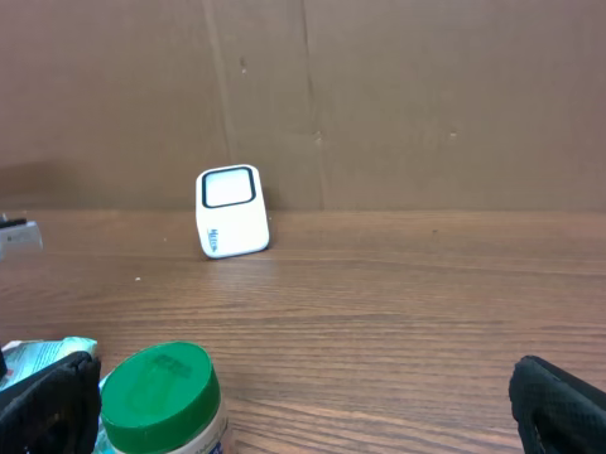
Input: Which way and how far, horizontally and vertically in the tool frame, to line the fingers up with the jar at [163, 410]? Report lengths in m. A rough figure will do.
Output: 0.08 metres to the left; 0.11 metres down
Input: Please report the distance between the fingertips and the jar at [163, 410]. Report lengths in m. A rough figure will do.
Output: Roughly 0.16 metres
